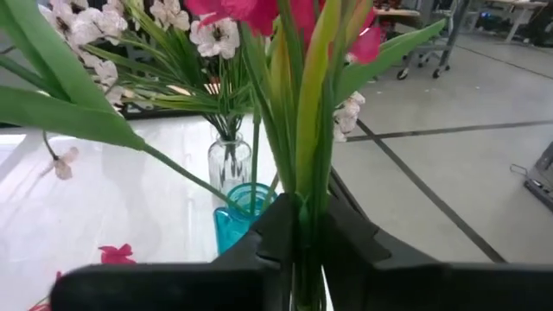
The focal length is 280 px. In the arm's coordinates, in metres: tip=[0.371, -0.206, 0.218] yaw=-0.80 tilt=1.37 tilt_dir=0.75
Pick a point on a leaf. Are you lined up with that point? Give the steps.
Leaf: pixel (29, 109)
Where the gripper would land if lowered vertically: (305, 204)
Offset right in the image ≈ -0.113 m
Offset up in the image ≈ 0.023 m
Image right, in the arm's axes = (cos(yaw), sin(yaw)) = (cos(-0.80), sin(-0.80)) = (0.697, -0.717)
Image up, in the arm's axes = (-sin(yaw), cos(yaw)) = (0.717, 0.697)
Move = offset right × image right + offset up × image up = -0.113 × (0.697, -0.717) + 0.023 × (0.717, 0.697) = (-0.062, 0.097) m
Target = tip + move = (0.371, -0.206) + (-0.062, 0.097) = (0.309, -0.109) m
Length of the move = √((-0.062)² + 0.097²) = 0.115 m
Lined up (within 0.02 m)? 0.115 ≥ 0.02, so no
